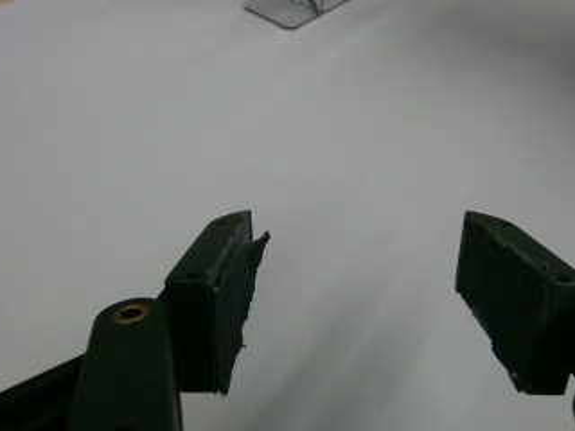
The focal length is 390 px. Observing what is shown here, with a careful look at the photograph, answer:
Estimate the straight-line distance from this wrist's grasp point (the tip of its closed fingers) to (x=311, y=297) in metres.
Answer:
0.084

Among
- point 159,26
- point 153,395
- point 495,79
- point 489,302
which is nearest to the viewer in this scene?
point 153,395

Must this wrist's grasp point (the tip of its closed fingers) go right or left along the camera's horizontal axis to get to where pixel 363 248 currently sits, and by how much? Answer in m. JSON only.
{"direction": "right", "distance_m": 0.021}

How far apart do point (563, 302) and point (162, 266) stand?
17.3 cm

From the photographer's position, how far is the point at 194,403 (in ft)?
0.530

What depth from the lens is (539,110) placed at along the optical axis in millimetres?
277

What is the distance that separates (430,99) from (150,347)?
0.274 metres

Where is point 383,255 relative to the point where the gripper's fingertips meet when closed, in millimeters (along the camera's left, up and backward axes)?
(-31, -14, -91)

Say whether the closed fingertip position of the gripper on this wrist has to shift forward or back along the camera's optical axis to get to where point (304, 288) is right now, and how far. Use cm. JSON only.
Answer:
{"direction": "forward", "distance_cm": 8.0}

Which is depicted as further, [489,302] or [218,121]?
[218,121]

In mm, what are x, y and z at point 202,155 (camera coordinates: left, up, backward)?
(51, 37, -243)

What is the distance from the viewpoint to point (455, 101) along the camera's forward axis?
0.280 m

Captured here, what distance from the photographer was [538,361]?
0.068 metres

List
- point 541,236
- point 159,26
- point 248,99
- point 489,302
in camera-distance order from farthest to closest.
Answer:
point 159,26 → point 248,99 → point 541,236 → point 489,302

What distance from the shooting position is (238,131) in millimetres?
256

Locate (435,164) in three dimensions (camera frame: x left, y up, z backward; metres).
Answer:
(-0.095, 0.033, -0.242)

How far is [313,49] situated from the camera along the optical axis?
0.314 meters

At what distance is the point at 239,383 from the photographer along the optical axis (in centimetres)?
16.6

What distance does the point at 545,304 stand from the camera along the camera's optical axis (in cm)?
6.6

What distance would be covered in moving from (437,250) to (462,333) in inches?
1.80

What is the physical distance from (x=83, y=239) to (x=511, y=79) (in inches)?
12.69

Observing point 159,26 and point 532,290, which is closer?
point 532,290

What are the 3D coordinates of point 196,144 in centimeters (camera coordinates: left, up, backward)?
(5.6, 4.4, -24.8)

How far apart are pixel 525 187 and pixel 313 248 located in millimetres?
143

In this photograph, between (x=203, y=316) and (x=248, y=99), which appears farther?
(x=248, y=99)

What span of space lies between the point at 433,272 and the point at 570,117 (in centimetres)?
18.7

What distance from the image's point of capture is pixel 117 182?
229 millimetres
